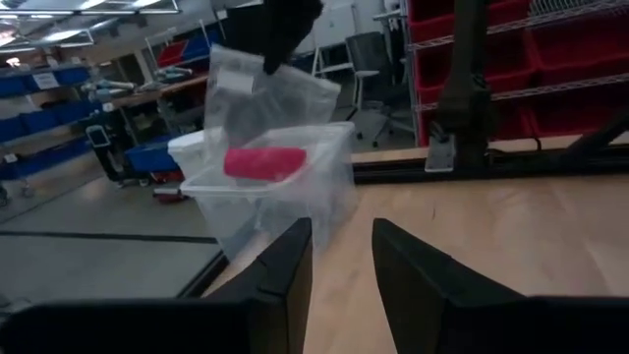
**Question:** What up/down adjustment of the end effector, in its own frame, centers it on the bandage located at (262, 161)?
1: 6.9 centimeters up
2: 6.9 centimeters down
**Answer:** 2

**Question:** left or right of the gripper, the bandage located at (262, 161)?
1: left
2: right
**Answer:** 1

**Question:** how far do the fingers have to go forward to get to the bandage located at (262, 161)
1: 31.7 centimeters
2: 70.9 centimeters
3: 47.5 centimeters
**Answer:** 1

